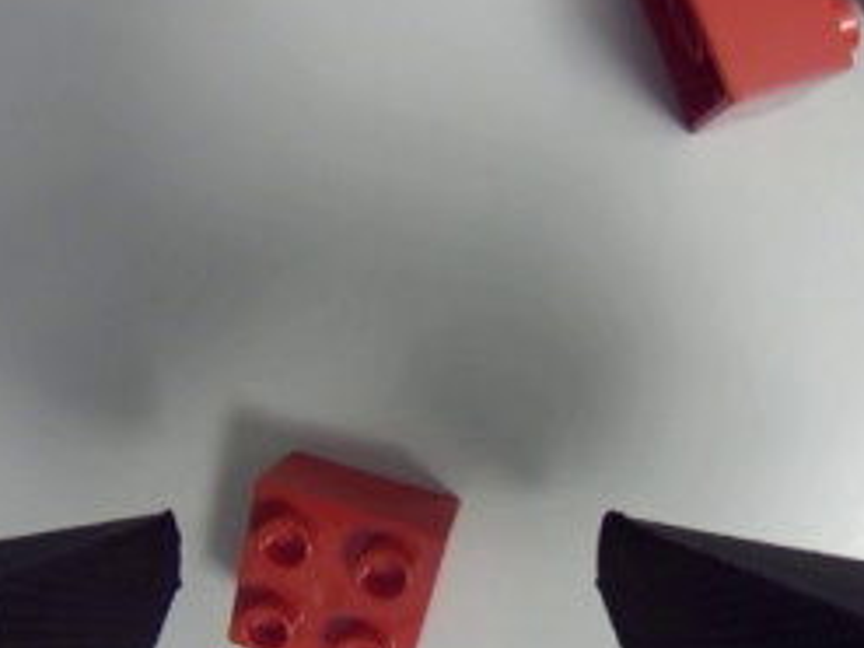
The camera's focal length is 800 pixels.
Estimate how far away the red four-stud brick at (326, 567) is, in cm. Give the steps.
Actual size ≈ 3.3 cm
Edge pixels: (238, 543), (433, 598)
Size in the image = √((433 − 238)² + (598 − 543)²) = 203 px
Distance = focal length × actual size / size in the image = 800 × 3.3 / 203 = 13.0 cm
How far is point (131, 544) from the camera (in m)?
0.090
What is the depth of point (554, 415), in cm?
13.2
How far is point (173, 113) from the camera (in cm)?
13.9
